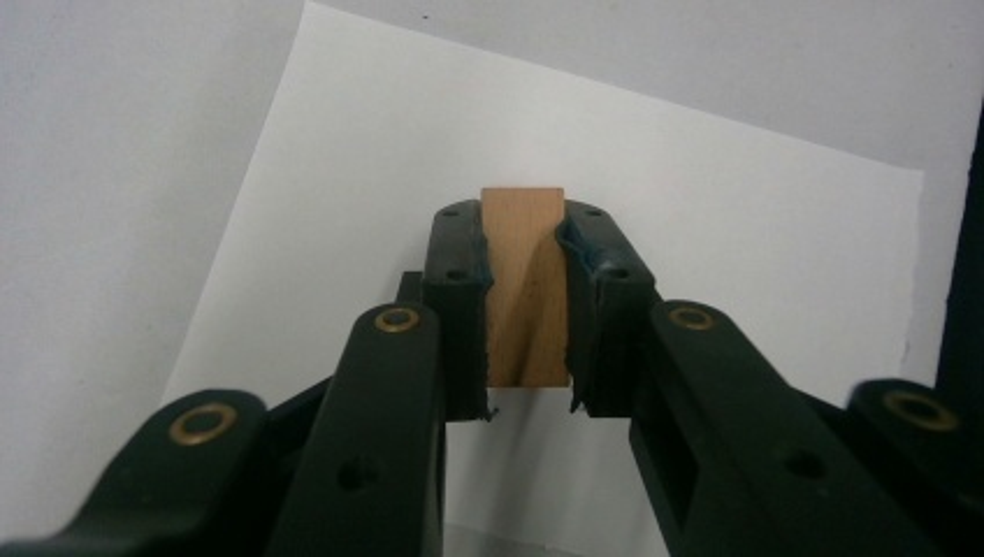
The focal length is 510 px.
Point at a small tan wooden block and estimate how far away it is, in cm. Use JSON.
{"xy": [521, 210], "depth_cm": 9.7}
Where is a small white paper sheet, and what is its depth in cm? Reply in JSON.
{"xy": [767, 221], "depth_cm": 11.6}
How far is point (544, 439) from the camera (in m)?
0.106
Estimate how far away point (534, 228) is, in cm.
9.7
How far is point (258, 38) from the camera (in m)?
0.115
